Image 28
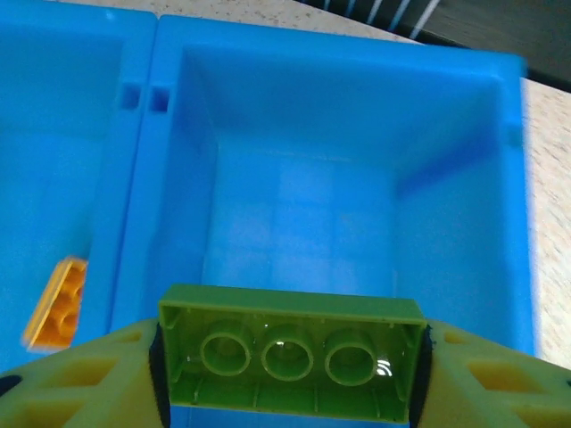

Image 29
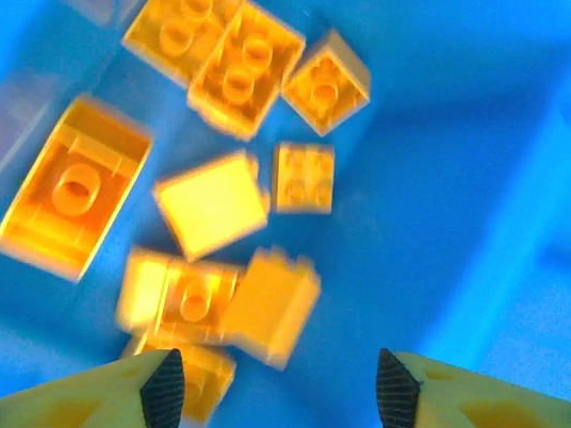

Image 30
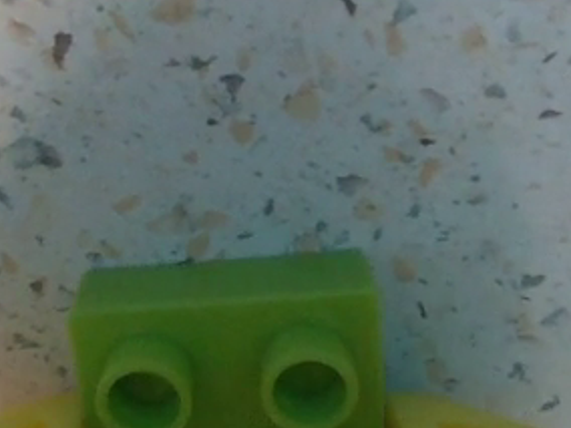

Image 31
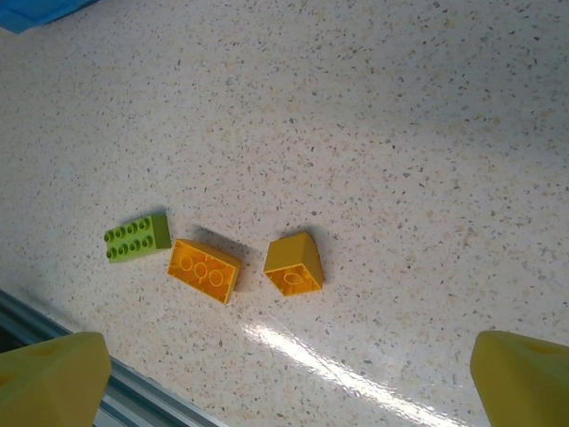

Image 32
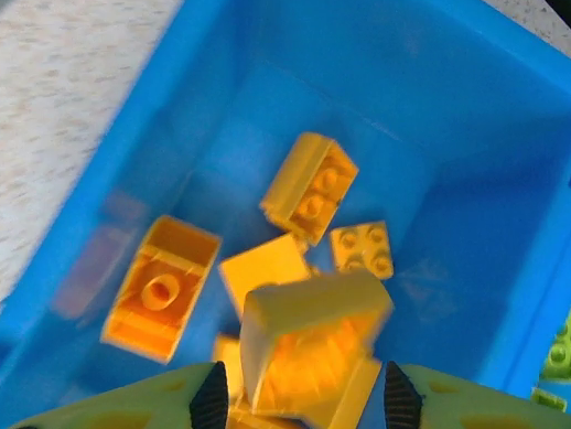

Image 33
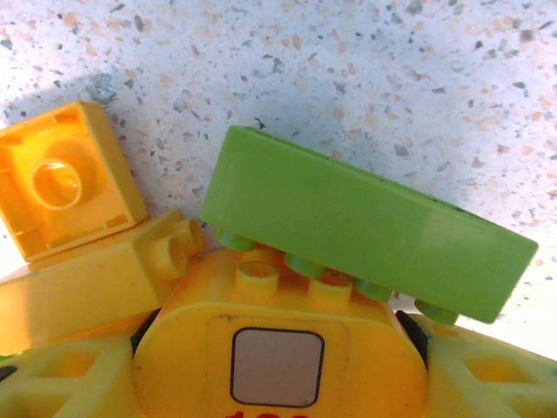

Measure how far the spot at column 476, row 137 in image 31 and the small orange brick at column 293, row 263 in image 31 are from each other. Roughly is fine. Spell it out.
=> Fourteen centimetres.
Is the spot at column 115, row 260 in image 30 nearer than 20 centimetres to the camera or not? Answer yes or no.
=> Yes.
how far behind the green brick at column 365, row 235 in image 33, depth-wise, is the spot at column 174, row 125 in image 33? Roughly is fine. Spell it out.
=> Three centimetres.
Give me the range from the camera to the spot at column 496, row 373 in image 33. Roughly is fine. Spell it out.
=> Seven centimetres.
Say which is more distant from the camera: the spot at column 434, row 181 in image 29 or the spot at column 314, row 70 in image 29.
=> The spot at column 314, row 70 in image 29.
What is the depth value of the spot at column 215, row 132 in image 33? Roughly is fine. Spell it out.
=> Nine centimetres.
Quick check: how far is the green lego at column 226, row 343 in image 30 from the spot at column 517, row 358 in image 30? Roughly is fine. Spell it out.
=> Four centimetres.
